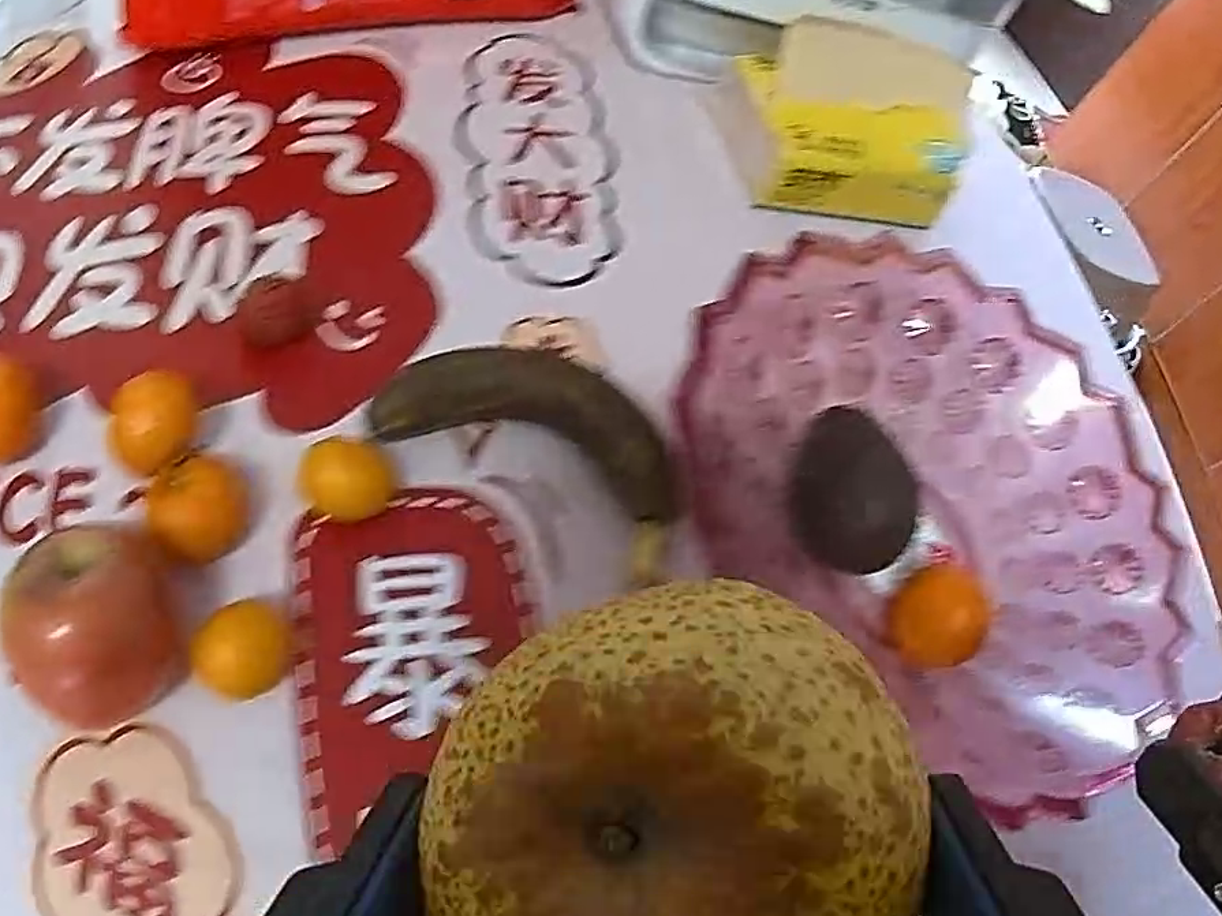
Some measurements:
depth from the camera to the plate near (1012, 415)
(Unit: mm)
The plate near (1012, 415) is at a depth of 411mm.
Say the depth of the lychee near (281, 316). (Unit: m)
Measured from the camera, the lychee near (281, 316) is 0.312m away.
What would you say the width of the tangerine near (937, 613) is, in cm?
In reality, the tangerine near (937, 613) is 4.6cm wide.
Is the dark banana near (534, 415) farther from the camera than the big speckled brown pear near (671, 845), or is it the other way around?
As for the dark banana near (534, 415) and the big speckled brown pear near (671, 845), the farther away is the dark banana.
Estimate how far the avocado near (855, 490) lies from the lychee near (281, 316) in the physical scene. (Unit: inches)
The direct distance between the lychee near (281, 316) and the avocado near (855, 490) works out to 9.8in.
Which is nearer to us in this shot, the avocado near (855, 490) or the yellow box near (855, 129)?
From the camera's viewpoint, the closer of the avocado near (855, 490) and the yellow box near (855, 129) is the avocado.
